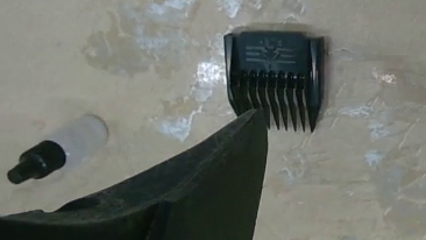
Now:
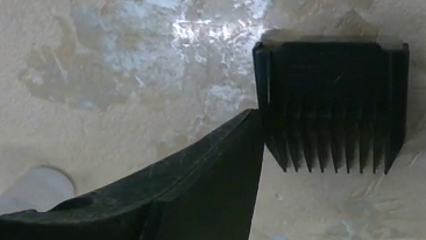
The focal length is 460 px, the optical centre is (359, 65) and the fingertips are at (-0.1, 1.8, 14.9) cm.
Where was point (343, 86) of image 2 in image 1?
[280, 62]
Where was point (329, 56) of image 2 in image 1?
[272, 41]
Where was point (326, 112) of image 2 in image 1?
[271, 81]
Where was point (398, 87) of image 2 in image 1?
[319, 67]
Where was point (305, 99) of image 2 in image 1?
[256, 71]
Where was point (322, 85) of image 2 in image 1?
[267, 61]
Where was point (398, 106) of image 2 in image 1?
[320, 80]
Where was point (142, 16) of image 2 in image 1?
[161, 14]
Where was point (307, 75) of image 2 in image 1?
[258, 53]
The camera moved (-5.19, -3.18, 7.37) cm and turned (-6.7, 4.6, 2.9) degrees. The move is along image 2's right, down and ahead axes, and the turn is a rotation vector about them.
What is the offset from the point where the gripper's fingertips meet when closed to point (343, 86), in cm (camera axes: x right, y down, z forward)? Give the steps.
In image 1: (280, 62)
Lens distortion: small
With the camera's turn undone = (280, 62) rotated by (6.7, -4.6, -2.9) degrees = (239, 12)
Shift in x = 239 - 343 = -104 px
Pixels from centre = 239 - 359 = -120 px
Depth = (focal length * move right - pixels from centre * move ahead) / shift = (460 * (-5.19) - (-120) * 7.37) / (-104) = (-2387.4 - (-884.4)) / (-104) = -1503 / (-104) = 14.5 cm
Right of the camera = (x - centre x) * depth / focal length = (343 - 359) * 14.5 / 460 = -0.5 cm
Down from the camera = (y - centre y) * depth / focal length = (86 - 65) * 14.5 / 460 = 0.7 cm
From the fingertips = (right, down, depth) - fingertips = (-0.5, 0.7, 14.5) - (-0.1, 1.8, 14.9) = (-0.4, -1.1, -0.4) cm
Between the fingers? maybe
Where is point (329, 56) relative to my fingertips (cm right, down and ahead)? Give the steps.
In image 1: (272, 41)
Lens distortion: small
With the camera's turn undone = (272, 41) rotated by (6.7, -4.6, -2.9) degrees = (229, -9)
Shift in x = 229 - 329 = -100 px
Pixels from centre = 229 - 359 = -130 px
Depth = (focal length * move right - pixels from centre * move ahead) / shift = (460 * (-5.19) - (-130) * 7.37) / (-100) = (-2387.4 - (-958.1)) / (-100) = -1429.3 / (-100) = 14.3 cm
Right of the camera = (x - centre x) * depth / focal length = (329 - 359) * 14.3 / 460 = -0.9 cm
Down from the camera = (y - centre y) * depth / focal length = (56 - 65) * 14.3 / 460 = -0.3 cm
From the fingertips = (right, down, depth) - fingertips = (-0.9, -0.3, 14.3) - (-0.1, 1.8, 14.9) = (-0.8, -2.1, -0.6) cm
Between the fingers? no
